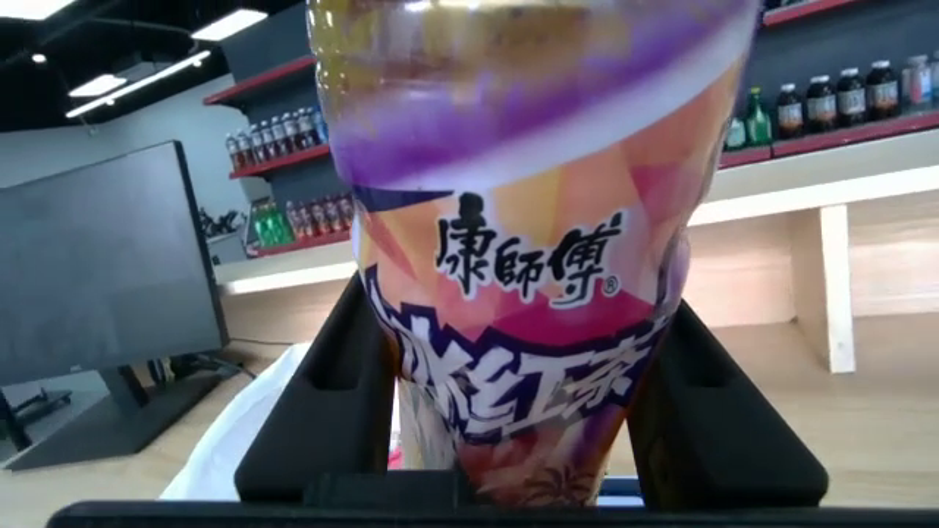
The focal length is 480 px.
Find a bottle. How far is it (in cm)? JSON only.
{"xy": [790, 101], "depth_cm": 160.1}
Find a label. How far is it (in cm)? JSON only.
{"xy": [853, 100], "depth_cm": 150.8}
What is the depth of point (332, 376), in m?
0.087
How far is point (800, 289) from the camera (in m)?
0.453
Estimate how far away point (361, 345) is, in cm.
9.1
